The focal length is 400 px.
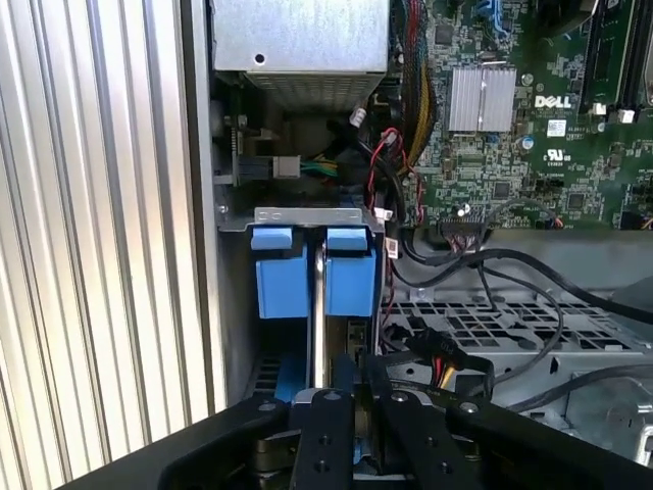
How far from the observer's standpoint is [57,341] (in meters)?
0.349

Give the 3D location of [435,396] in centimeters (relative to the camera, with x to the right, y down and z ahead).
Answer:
(3.1, 4.2, 11.6)

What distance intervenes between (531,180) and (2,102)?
0.405 meters

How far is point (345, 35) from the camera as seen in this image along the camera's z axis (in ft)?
0.467

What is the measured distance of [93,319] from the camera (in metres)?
0.345

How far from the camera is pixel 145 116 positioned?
30.8 centimetres

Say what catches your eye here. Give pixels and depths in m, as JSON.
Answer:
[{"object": "disk", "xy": [350, 286], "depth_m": 0.175}]

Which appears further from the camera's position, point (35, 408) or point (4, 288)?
point (35, 408)

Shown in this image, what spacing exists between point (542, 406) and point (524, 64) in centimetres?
23.3

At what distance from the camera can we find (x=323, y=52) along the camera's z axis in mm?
144

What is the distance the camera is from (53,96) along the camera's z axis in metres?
0.303

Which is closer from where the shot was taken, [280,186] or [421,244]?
[280,186]

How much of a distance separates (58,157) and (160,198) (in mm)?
84

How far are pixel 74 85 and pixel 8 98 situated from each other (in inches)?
2.05

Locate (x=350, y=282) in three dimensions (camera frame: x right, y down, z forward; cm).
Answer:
(1.0, 1.4, 17.4)

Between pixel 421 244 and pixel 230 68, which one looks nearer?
pixel 230 68

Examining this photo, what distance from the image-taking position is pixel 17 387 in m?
0.359

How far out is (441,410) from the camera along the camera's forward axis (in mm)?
107
